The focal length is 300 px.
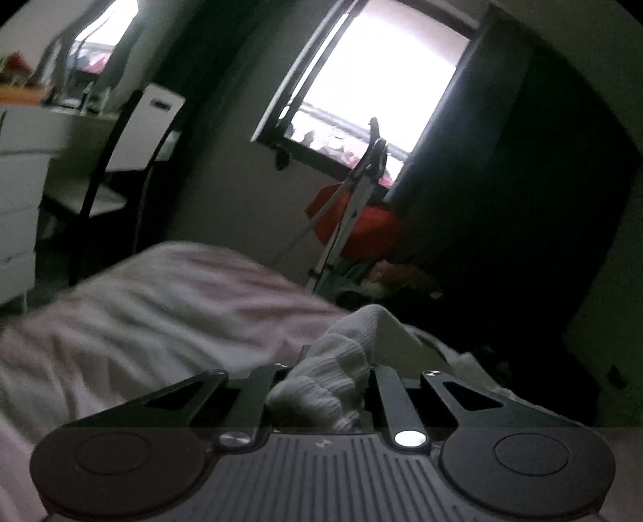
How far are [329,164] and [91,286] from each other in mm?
1396

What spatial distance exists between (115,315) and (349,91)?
5.689ft

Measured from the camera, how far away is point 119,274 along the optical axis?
0.36m

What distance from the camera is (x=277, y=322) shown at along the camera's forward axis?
0.44 m

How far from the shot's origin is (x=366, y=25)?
1347mm

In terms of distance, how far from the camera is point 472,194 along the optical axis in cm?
134.9

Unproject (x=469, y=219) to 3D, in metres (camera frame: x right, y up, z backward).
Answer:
(0.729, 0.319, -1.384)

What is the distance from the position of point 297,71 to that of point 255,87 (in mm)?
273

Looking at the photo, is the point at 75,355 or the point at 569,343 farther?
the point at 569,343

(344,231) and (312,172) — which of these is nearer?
(344,231)

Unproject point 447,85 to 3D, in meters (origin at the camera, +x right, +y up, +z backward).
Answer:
(0.712, 1.156, -1.387)

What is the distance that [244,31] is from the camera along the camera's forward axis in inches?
48.43

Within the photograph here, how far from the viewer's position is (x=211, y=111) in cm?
140.0

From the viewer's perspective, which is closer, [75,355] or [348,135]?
[75,355]

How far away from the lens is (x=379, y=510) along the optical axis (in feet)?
0.15

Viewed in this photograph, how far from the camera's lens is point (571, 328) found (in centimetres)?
158.3

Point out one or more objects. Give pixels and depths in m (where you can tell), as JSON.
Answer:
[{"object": "white chair", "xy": [133, 141], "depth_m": 0.878}, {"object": "window", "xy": [373, 80]}, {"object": "bed", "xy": [140, 313], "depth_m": 0.308}, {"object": "folding rack", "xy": [349, 216], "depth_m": 1.030}]

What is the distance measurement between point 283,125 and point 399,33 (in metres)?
0.97
